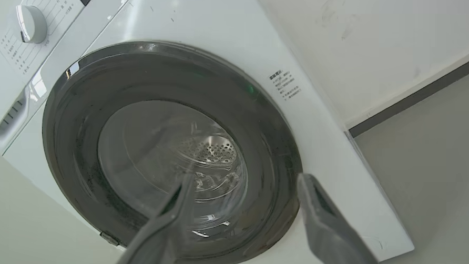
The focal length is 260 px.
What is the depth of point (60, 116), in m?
0.446
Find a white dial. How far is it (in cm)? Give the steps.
Pixel: (28, 21)
Endpoints: (29, 6), (29, 42)
Size in pixels = 42 - 6 = 36 px
Actual size ≈ 5.4 cm
Distance = focal length × actual size / size in pixels = 260 × 5.4 / 36 = 39.0 cm
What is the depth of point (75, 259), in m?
1.242
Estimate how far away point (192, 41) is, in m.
0.382
